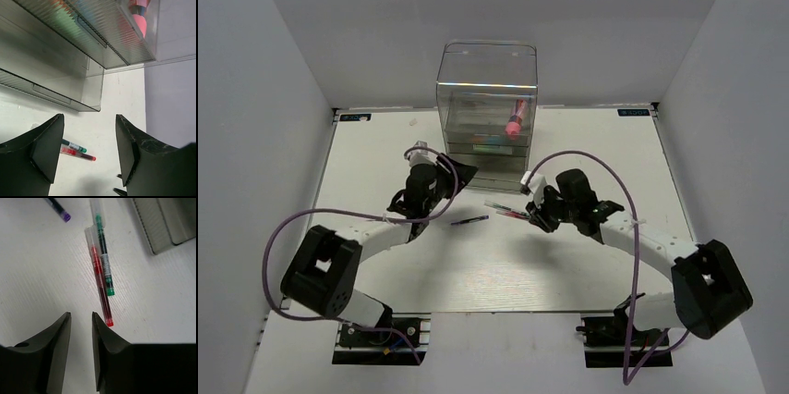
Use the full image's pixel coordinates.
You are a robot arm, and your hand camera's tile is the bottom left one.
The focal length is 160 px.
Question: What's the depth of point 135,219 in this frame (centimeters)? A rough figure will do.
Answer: Around 24 cm.

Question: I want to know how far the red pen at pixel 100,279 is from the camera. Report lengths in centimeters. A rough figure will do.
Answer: Around 22 cm.

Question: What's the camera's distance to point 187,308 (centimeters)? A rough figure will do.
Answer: Around 25 cm.

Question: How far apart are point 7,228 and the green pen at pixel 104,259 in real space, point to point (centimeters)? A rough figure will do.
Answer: Around 14 cm.

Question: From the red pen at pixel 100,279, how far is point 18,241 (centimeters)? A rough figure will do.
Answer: Around 13 cm.

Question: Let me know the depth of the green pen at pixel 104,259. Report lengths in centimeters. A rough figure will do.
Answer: Around 22 cm.

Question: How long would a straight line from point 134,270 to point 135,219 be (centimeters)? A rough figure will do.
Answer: Around 7 cm.

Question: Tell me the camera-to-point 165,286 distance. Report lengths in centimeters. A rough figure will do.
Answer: Around 24 cm.

